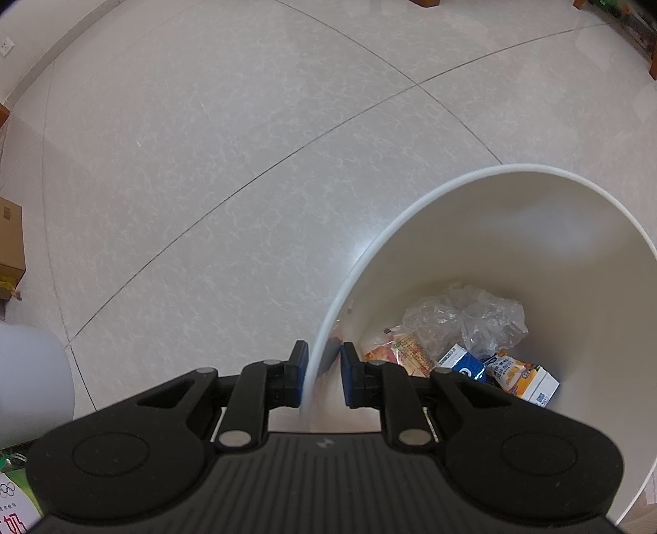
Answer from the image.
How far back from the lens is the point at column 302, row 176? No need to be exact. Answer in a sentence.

The point at column 302, row 176 lies at roughly 41 cm from the camera.

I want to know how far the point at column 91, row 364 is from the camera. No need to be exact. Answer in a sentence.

In this image, the depth of the point at column 91, row 364 is roughly 39 cm.

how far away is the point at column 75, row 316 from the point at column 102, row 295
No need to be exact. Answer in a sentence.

distance from the point at column 102, row 295 to the point at column 75, row 316 is roughly 8 cm

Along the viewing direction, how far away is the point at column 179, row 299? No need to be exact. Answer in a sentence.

Measured from the camera, the point at column 179, row 299 is 39 cm away.

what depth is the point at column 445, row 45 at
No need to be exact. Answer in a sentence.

The point at column 445, row 45 lies at roughly 45 cm from the camera.

